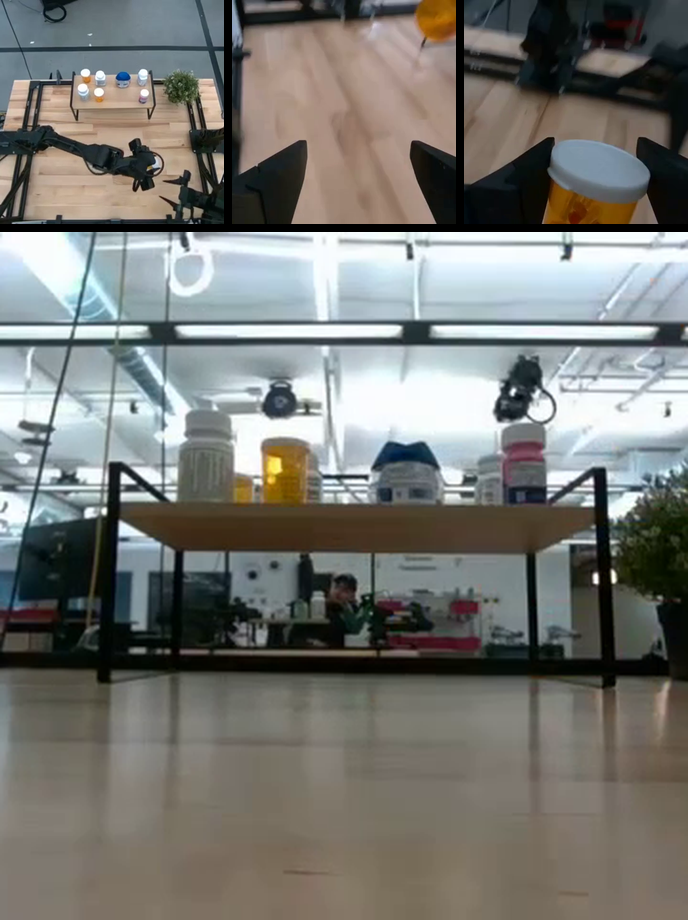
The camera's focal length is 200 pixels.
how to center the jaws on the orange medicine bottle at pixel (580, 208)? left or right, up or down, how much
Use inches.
0.4 inches left, 0.2 inches down
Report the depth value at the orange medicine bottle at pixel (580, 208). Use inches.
3.1 inches
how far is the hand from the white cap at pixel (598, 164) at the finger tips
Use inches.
0.8 inches
